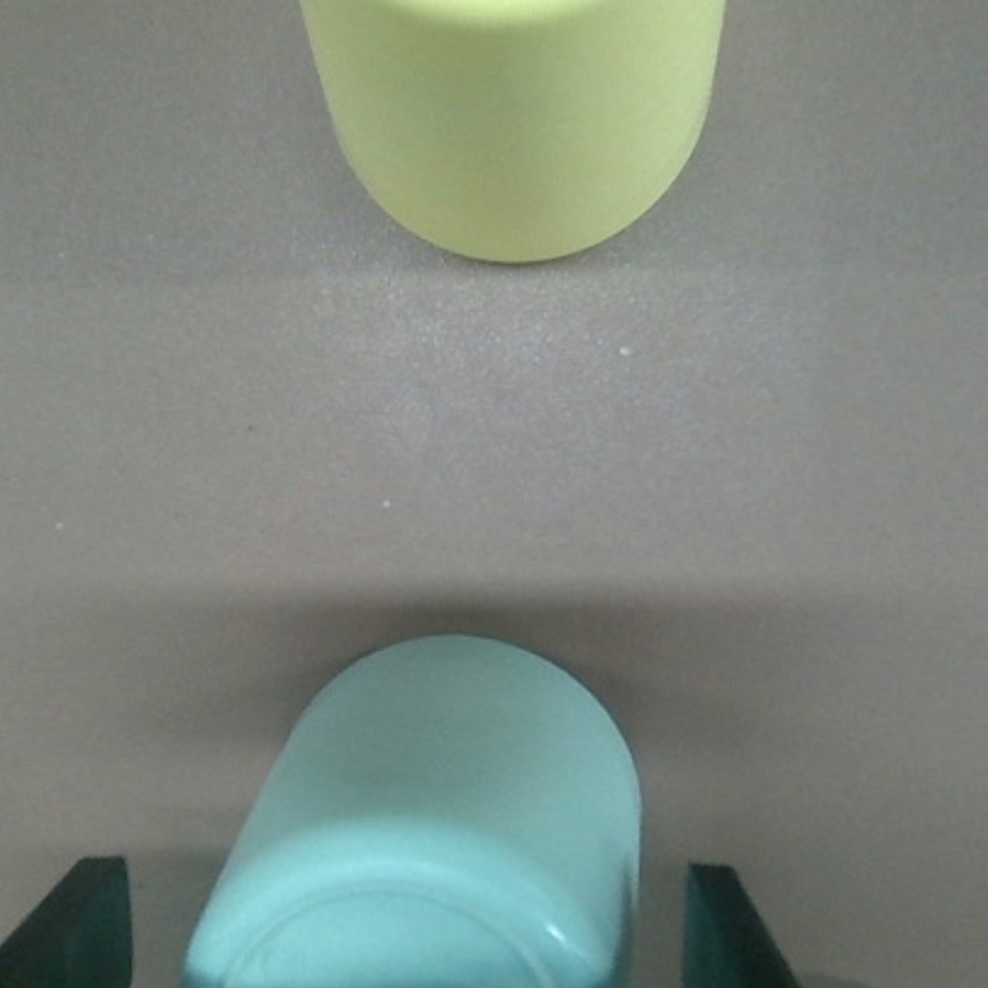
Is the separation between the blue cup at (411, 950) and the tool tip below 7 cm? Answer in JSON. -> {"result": true}
